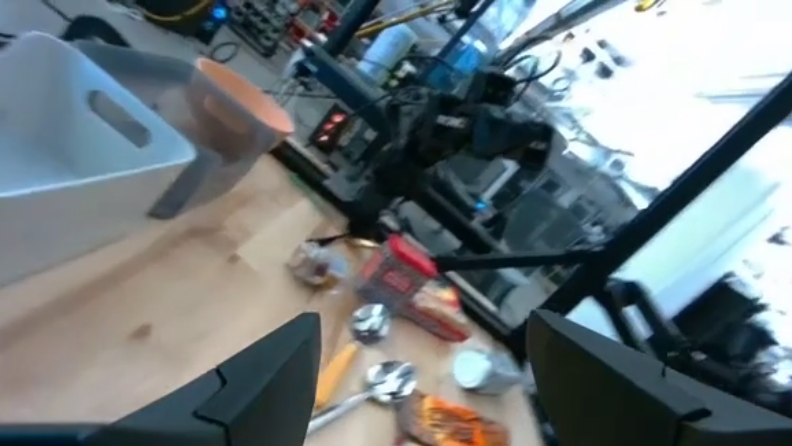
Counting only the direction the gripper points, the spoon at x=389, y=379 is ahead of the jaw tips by 9.8 in.
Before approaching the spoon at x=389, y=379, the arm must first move 0.3 in to the left and 7.7 in down.
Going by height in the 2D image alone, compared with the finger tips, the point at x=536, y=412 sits lower.
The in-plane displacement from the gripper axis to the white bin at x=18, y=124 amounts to 11.3 in to the left and 1.3 in up.
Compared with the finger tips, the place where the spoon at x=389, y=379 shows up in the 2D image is lower.
